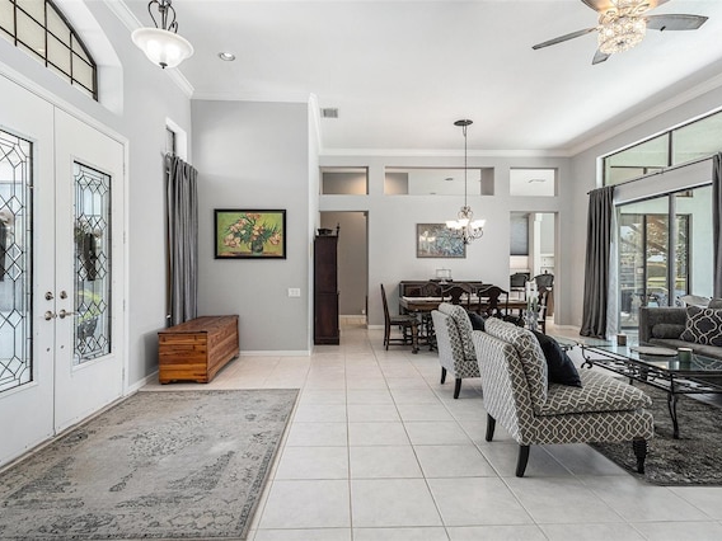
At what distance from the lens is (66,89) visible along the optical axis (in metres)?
3.10

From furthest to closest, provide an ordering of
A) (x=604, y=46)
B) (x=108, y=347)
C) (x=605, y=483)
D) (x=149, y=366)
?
1. (x=149, y=366)
2. (x=108, y=347)
3. (x=604, y=46)
4. (x=605, y=483)

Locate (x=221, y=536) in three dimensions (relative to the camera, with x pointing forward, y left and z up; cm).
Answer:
(188, 64, -123)

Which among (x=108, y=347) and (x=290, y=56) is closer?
(x=108, y=347)

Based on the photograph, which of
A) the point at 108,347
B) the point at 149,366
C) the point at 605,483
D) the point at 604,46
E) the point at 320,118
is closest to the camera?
the point at 605,483

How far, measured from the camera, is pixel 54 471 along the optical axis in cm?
247

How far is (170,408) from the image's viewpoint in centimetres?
365

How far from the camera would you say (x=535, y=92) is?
549 centimetres

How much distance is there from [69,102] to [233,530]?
3.23 meters

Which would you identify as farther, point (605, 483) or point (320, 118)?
point (320, 118)

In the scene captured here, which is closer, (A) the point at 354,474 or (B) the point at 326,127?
(A) the point at 354,474

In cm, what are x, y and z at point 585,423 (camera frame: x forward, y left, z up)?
(240, -132, -90)

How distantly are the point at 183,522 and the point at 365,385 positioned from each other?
8.46 feet

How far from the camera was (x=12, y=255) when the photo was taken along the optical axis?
2638mm

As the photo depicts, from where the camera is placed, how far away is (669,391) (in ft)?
9.88

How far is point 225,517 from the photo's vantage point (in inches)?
79.8

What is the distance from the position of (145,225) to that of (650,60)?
587cm

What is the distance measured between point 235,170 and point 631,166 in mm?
6296

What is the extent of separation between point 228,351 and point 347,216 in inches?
224

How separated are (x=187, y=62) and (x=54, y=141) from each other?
230 cm

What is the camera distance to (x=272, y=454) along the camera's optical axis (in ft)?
8.97

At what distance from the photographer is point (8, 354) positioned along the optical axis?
8.49 feet

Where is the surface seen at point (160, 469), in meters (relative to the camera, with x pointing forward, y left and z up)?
(2.53, 1.24, -1.23)
